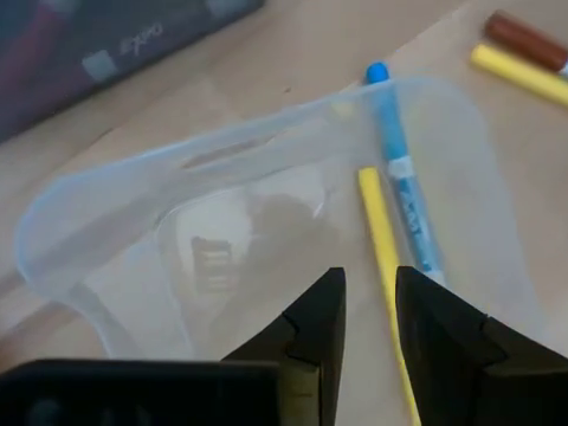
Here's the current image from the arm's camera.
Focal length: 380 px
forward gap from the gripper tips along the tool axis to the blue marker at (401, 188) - 0.09 meters.
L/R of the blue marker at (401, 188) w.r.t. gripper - Right.
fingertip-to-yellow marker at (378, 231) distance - 0.09 meters.
